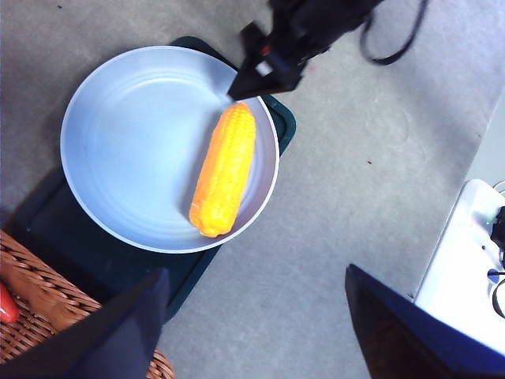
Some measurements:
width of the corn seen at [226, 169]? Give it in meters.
0.047 m

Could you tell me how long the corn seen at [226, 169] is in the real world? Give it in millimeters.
139 mm

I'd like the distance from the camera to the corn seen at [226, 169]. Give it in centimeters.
33.5 cm

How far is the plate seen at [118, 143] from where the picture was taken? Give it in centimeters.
35.0 cm

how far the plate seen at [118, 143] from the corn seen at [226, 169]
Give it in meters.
0.110 m

